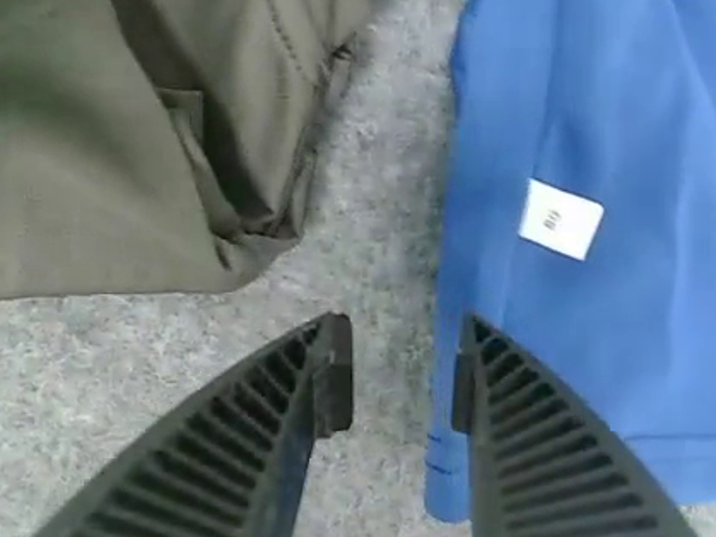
1. Estimate the camera's range to the folded blue shirt at pixel (699, 231).
Approx. 18.4 centimetres
2. So how far away from us is the olive shirt at pixel (17, 144) in this picture?
Approx. 17.6 centimetres
3. So how far is the folded blue shirt at pixel (699, 231) from the olive shirt at pixel (17, 144)?
Approx. 16.0 centimetres
